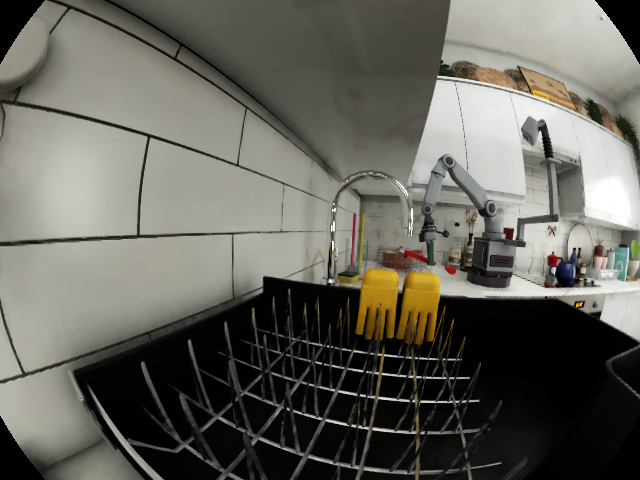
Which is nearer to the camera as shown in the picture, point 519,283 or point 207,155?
point 207,155

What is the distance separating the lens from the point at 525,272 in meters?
1.01

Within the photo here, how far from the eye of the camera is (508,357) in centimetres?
21.0

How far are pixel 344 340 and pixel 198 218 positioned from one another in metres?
0.25

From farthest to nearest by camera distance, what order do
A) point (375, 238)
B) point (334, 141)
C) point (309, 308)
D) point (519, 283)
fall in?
point (375, 238), point (519, 283), point (334, 141), point (309, 308)

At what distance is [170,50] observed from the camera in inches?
5.37

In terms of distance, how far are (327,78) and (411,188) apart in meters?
0.95

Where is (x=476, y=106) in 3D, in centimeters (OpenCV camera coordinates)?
(92.0, -78.5, 89.2)

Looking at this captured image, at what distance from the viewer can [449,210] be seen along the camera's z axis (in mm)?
1269

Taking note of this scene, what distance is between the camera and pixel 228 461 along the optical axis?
10.4 cm

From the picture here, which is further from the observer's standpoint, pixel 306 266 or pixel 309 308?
pixel 306 266

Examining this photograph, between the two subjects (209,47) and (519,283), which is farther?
(519,283)

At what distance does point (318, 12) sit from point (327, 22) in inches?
0.65

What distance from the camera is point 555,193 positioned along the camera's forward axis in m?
0.36

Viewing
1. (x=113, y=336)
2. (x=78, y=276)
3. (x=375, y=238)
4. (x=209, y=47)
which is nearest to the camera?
(x=78, y=276)

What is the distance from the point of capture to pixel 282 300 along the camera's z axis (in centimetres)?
31.9

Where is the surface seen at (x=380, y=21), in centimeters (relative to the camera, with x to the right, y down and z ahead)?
(5.9, -21.3, 13.2)

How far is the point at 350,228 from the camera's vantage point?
117.6cm

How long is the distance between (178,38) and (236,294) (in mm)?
358

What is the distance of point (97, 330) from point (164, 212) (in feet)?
0.45

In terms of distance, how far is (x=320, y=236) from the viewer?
0.69m

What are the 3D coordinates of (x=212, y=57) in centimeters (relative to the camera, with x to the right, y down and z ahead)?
(-13.3, -22.6, 18.3)

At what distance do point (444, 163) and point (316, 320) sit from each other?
854 millimetres
